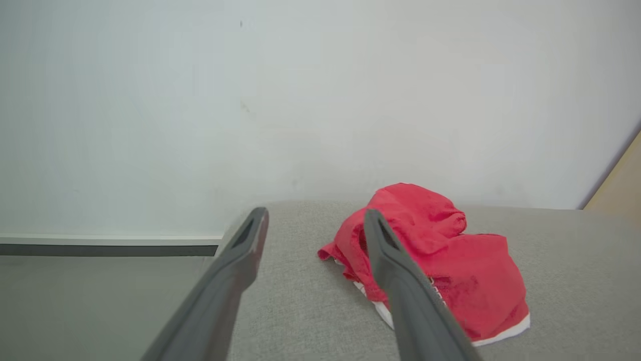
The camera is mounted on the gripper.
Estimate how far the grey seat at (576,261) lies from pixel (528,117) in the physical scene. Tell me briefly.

Approximately 55 cm.

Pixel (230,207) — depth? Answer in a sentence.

It's 66 cm away.

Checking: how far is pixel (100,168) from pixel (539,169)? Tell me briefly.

Approximately 129 cm.

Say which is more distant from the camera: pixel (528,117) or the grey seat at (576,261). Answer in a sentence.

It's pixel (528,117).

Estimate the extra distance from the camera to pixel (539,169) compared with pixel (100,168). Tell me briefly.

Around 28 cm deeper.

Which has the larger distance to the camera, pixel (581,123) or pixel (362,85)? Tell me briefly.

Pixel (581,123).

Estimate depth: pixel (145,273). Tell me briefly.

Looks like 64 cm.

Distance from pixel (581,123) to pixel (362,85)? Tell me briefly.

Roughly 77 cm.

